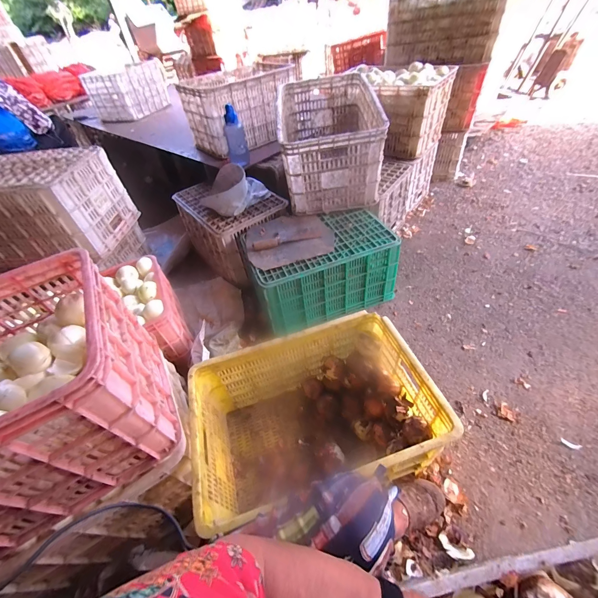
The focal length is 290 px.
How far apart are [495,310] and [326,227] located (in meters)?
0.72

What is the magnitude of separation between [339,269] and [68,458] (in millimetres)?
790

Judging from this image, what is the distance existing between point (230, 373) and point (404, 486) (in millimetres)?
513

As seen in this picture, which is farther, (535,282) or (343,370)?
(535,282)

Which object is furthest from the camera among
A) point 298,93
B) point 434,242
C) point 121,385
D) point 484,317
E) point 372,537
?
point 434,242

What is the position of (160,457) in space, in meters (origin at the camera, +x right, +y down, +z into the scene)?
(-0.264, 0.301, 0.548)

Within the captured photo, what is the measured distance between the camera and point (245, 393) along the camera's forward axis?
2.834 ft

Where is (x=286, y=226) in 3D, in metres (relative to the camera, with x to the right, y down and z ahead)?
(-0.049, -0.282, 1.117)

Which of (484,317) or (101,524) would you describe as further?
(484,317)

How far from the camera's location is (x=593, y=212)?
150.0 centimetres

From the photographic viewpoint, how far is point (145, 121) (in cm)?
201.3

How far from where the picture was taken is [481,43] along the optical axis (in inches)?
53.22

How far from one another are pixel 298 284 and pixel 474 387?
639 millimetres

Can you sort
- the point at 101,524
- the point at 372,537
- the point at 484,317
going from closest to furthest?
the point at 372,537
the point at 101,524
the point at 484,317

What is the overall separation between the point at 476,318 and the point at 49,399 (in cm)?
123.0

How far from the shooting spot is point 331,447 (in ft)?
2.46

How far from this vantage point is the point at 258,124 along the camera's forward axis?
1.43 metres

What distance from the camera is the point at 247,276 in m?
1.20

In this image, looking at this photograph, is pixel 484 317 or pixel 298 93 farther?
pixel 298 93

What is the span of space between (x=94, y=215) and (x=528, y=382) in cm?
154.9

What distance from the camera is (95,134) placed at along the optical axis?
2.14m

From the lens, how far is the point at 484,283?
1.20m

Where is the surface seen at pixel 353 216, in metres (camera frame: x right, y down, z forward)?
(0.210, -0.318, 1.119)
